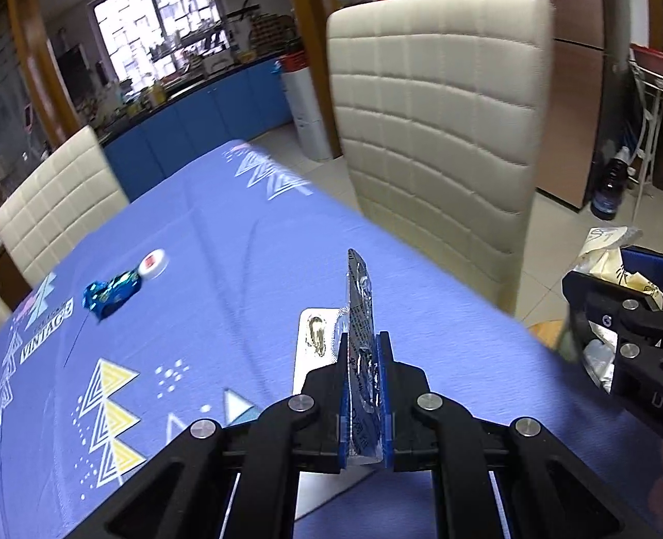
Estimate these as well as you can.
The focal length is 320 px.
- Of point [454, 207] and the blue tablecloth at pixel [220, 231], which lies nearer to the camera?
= blue tablecloth at pixel [220, 231]
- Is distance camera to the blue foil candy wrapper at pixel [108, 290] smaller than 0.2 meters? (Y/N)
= N
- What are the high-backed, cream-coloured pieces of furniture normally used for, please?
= Sitting on, such as during meals.
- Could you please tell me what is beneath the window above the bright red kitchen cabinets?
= The kitchen cabinets are actually blue rather than red, and beneath the window there is a cluttered dark countertop.
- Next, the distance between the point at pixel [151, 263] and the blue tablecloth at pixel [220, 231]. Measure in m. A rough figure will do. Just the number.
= 0.09
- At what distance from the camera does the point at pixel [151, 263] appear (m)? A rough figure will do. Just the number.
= 0.32
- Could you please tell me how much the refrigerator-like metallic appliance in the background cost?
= I'm sorry, but the photo can't show what it cost.
